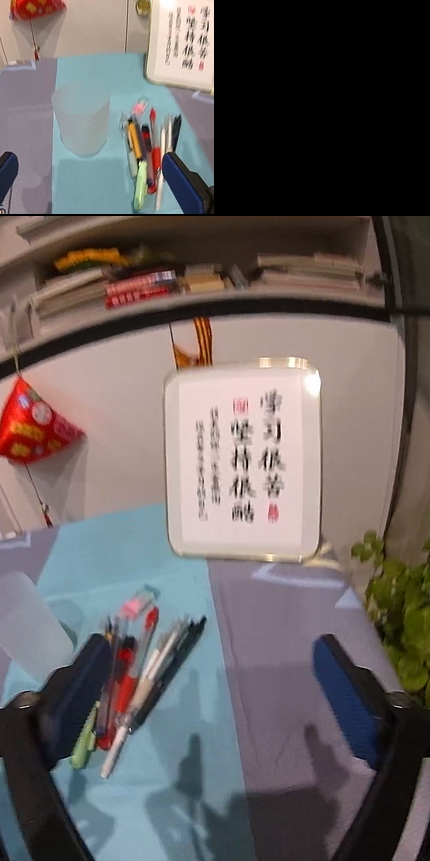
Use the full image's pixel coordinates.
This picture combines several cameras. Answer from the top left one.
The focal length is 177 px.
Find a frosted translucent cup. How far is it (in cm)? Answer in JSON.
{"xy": [81, 121], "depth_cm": 20.4}
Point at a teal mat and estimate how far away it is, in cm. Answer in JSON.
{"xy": [92, 198], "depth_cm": 21.2}
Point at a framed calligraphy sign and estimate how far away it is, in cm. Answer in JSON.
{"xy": [185, 36], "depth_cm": 33.9}
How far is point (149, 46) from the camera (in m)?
0.366
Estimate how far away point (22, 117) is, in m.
0.324
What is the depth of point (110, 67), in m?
0.441
